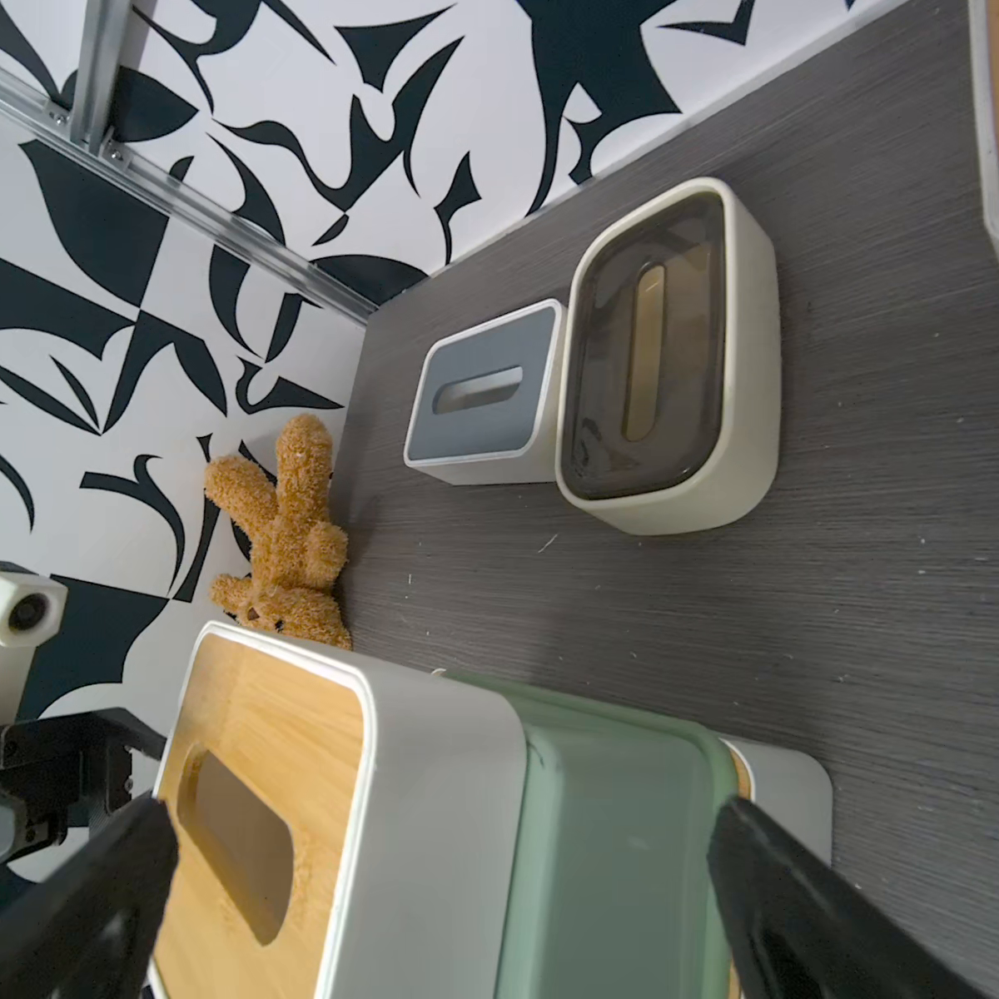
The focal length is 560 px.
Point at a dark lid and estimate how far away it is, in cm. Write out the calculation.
Location: (642, 407)
Edges: (638, 493), (648, 219)
Apparent span = sqrt((648 - 638)^2 + (493 - 219)^2) = 274 px
Physical span: about 18.0 cm
Distance from the camera = focal length * physical span / apparent span = 560 * 18.0 / 274 = 36.8 cm
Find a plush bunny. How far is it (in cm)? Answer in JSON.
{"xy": [281, 598], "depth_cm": 64.3}
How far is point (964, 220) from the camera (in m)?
0.293
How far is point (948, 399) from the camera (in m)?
0.277
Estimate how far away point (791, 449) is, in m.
0.328
